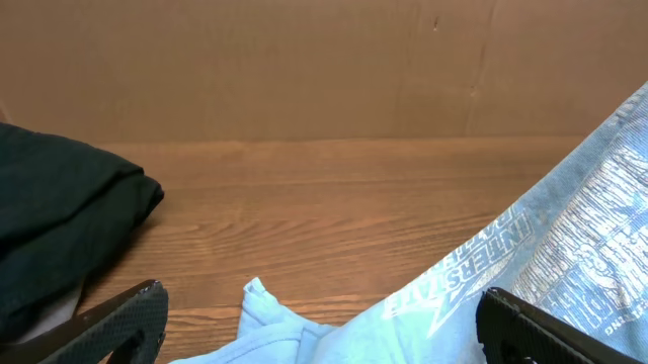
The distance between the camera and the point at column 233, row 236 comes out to 373mm.
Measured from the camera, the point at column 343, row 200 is 445mm away.
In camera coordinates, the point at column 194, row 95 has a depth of 561mm.
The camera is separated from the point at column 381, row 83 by 590mm.
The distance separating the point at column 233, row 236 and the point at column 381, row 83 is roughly 382mm.
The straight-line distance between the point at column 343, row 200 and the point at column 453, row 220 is 141mm.
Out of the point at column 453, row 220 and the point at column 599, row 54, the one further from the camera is the point at column 599, row 54.
